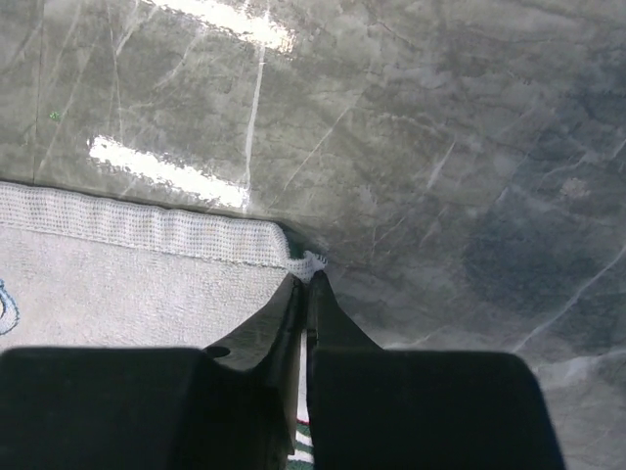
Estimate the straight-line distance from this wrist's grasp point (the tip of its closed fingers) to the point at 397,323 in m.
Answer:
0.04

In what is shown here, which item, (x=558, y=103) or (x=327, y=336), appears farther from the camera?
(x=558, y=103)

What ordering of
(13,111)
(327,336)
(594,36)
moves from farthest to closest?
1. (13,111)
2. (594,36)
3. (327,336)

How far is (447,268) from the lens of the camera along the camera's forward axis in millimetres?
145

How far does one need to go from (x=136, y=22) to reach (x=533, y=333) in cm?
18.2

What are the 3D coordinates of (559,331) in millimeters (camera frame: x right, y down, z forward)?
(96, 39, 153)

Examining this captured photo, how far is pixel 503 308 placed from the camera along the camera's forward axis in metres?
0.15

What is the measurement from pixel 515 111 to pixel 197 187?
0.362 feet

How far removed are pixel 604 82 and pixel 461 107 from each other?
4.3 cm

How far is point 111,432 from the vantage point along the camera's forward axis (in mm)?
30

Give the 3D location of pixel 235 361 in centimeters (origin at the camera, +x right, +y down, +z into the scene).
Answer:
(-0.9, 1.3, 3.9)

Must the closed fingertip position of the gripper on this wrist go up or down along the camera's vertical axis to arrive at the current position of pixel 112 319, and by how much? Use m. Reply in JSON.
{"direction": "down", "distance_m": 0.019}

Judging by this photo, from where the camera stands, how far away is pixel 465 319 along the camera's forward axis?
15.4cm

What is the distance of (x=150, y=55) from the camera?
122 millimetres

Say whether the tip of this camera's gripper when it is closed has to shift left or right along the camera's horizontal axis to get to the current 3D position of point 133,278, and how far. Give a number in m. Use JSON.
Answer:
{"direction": "left", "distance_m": 0.070}

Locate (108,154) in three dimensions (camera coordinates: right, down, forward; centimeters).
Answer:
(-7.6, -2.8, 13.6)

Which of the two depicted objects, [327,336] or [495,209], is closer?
[327,336]

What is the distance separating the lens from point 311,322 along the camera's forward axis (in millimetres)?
95

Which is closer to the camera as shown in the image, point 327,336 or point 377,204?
point 327,336

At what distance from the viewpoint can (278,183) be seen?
0.446 ft

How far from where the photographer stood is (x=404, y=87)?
120 millimetres

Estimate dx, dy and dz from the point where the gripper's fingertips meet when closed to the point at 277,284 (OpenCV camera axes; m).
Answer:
(-0.012, 0.002, 0.002)

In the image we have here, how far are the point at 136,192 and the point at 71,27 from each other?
5.5 cm

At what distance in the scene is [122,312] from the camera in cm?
16.2

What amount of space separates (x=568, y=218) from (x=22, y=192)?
7.85 inches

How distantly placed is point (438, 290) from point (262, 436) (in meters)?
0.10

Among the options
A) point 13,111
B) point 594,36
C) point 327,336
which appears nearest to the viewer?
point 327,336
